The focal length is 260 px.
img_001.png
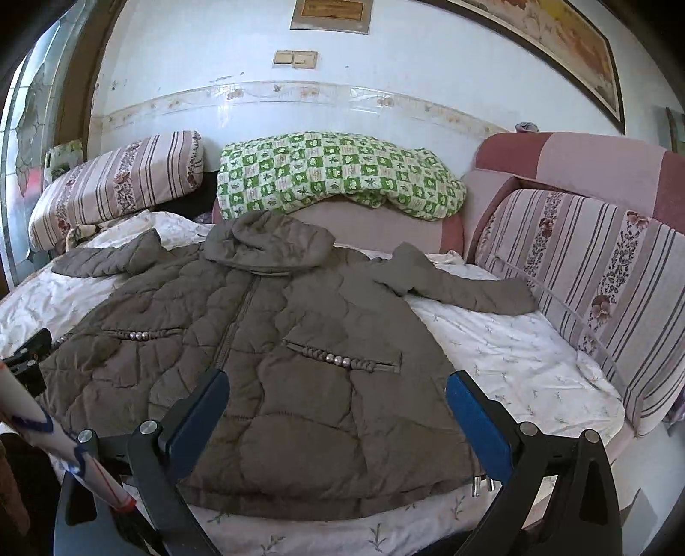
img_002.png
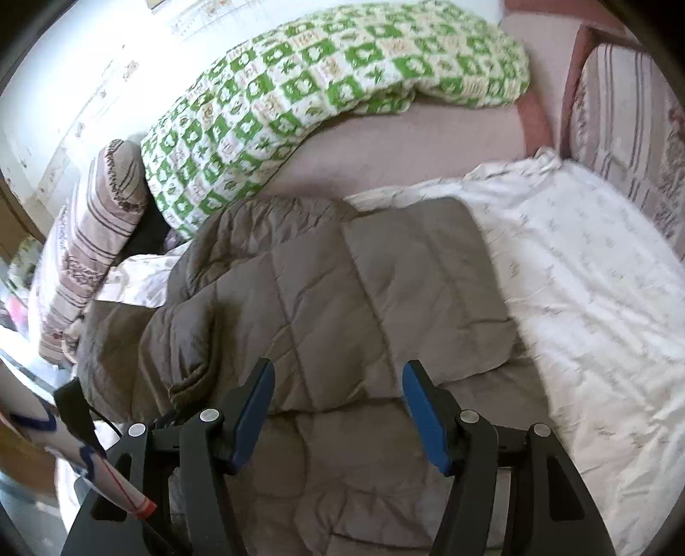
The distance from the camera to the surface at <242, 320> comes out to 23.7 centimeters.
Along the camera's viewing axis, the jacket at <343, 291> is 22.7 centimeters out.
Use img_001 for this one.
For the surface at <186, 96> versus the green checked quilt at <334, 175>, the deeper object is the surface at <186, 96>.
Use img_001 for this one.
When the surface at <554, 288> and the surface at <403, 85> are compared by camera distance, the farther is the surface at <403, 85>.
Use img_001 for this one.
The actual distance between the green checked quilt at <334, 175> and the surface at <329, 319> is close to 43.6 centimeters.
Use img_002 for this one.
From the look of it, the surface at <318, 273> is 23.6 centimeters from the camera.
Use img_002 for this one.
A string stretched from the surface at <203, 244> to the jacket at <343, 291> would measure 21.5 centimeters.
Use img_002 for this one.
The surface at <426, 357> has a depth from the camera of 19.7 centimeters.
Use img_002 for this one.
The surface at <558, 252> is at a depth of 23.5 centimeters.
